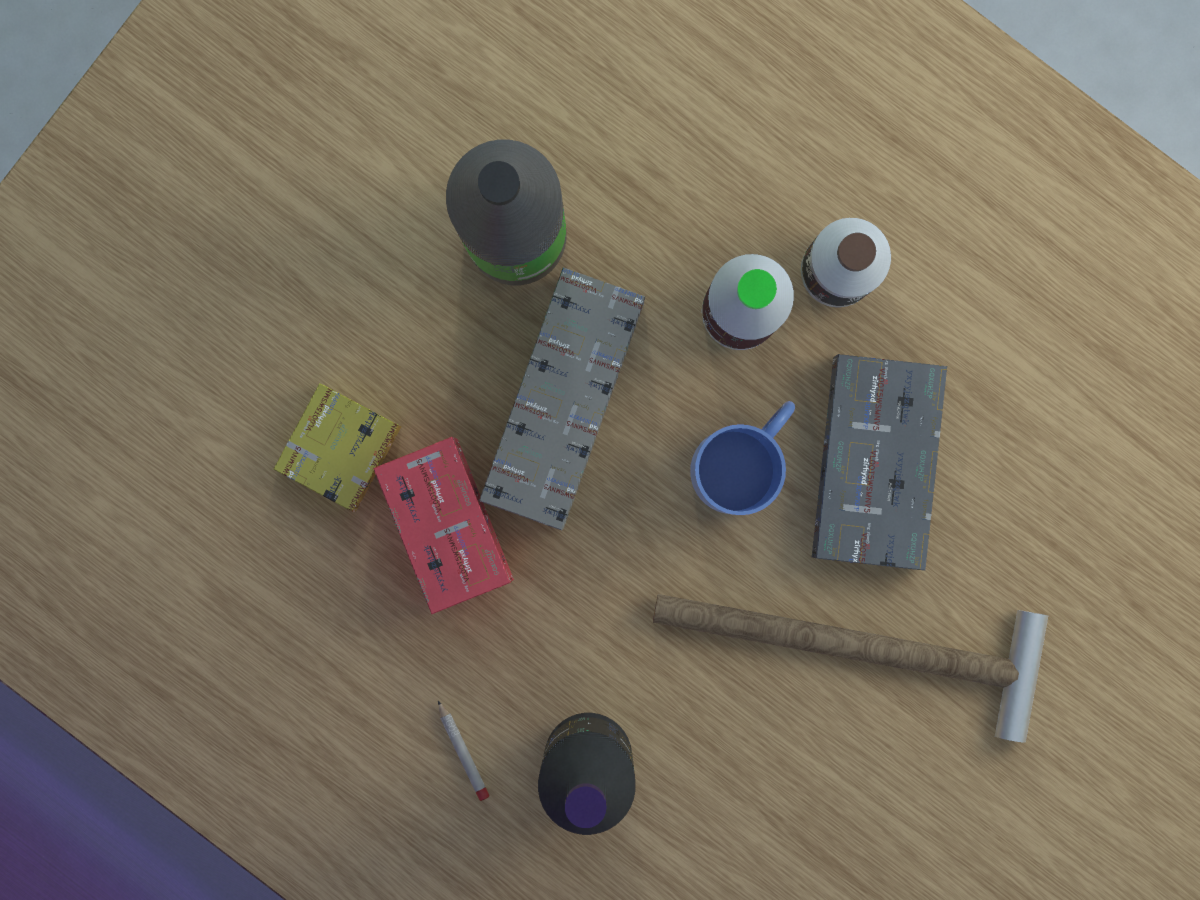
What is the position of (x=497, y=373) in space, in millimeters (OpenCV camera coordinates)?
(-89, -66, 1842)

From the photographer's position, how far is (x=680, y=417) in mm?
1841

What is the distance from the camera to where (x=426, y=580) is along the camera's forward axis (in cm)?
176.6

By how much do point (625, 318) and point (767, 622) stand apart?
11.31 inches

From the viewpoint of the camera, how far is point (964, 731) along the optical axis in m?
1.835

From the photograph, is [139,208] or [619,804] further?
[139,208]

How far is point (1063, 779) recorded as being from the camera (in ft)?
6.017

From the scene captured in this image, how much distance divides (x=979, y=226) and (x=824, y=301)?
0.154 metres

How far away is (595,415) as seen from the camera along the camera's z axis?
1.767 metres

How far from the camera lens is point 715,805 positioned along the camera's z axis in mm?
1834

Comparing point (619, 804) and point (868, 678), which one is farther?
point (868, 678)

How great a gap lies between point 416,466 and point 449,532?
0.201ft

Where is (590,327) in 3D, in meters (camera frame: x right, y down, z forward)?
(-0.008, -0.102, 1.768)

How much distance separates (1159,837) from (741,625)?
406 mm

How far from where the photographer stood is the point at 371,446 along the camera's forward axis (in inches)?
71.40

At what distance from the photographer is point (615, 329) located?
5.801 ft

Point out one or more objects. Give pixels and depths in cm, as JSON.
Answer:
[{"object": "box", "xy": [879, 462], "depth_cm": 180.1}]
